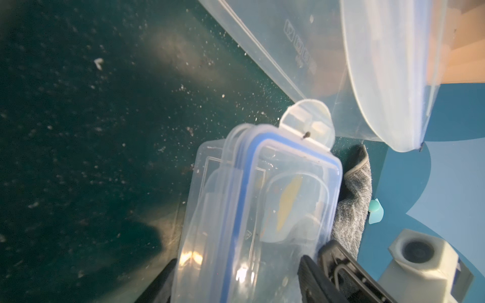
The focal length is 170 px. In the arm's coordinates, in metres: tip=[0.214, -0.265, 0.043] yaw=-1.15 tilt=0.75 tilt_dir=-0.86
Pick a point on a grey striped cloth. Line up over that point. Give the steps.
Grey striped cloth: at (354, 204)
Going straight down, the gripper lands at: (208, 232)
Gap right in the picture ≈ 0.242 m
Gap up in the picture ≈ -0.056 m (measured in the arm's xy plane; from this camera angle, the point appears above the landing spot)
Picture right, in the arm's axes = (cos(yaw), sin(yaw)) = (cos(-1.15), sin(-1.15)) = (0.408, -0.913)
Picture up, in the arm's axes = (-sin(yaw), cos(yaw)) = (0.913, 0.408)
Move = gap right * picture right + gap up * picture up = 0.242 * (0.408, -0.913) + (-0.056) * (0.913, 0.408) = (0.048, -0.244) m
Goal = tip + move = (0.214, -0.265) + (0.048, -0.244) = (0.262, -0.509) m
Distance to move = sqrt(0.048^2 + (-0.244)^2) = 0.249 m
Lined up already (within 0.02 m)? 0.249 >= 0.02, so no
